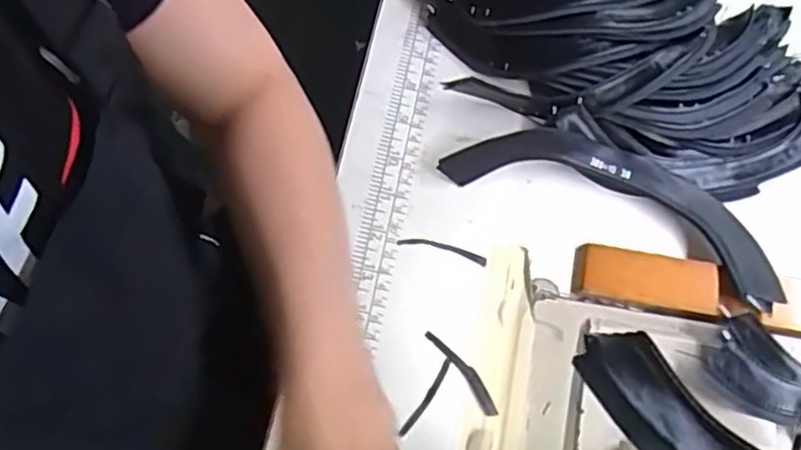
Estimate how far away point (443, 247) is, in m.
0.425
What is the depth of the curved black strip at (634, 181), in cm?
42.4
